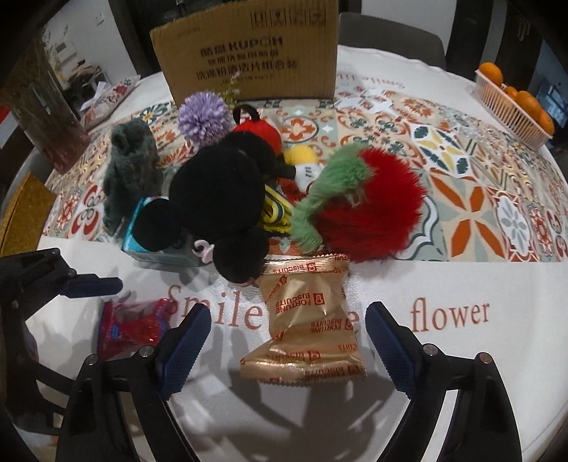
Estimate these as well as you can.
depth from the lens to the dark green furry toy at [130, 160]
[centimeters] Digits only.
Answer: 14.1
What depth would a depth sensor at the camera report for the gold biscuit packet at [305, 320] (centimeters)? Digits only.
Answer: 10.8
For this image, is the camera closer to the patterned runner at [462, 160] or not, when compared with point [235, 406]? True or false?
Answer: false
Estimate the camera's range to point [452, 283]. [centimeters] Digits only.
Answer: 13.9
